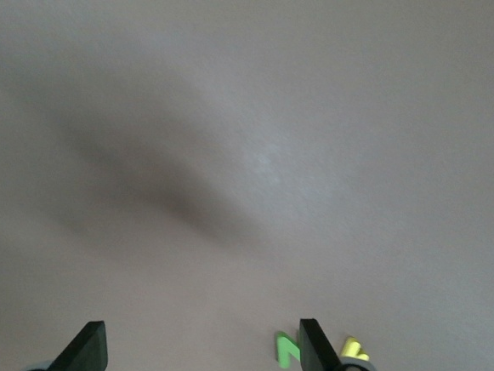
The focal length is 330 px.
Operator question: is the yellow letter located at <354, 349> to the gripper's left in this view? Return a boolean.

false

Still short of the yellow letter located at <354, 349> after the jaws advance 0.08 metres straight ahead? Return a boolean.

true

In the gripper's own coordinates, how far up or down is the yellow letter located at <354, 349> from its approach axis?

down by 0.083 metres

